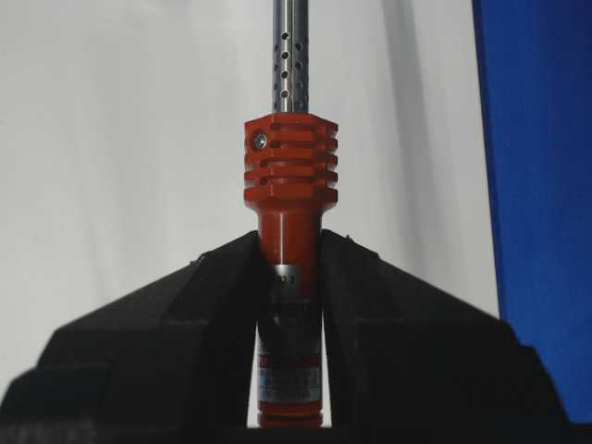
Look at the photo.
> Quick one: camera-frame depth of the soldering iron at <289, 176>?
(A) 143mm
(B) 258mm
(A) 143mm
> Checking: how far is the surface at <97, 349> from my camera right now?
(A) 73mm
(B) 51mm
(A) 73mm
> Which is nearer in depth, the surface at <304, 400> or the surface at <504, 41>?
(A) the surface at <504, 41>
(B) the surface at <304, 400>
(B) the surface at <304, 400>
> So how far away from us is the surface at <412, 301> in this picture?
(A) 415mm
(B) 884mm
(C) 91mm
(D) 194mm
(C) 91mm
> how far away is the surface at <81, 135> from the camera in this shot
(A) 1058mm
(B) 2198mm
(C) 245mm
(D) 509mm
(C) 245mm
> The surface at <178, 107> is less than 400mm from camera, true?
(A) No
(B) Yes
(B) Yes
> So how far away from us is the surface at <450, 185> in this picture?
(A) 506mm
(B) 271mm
(B) 271mm
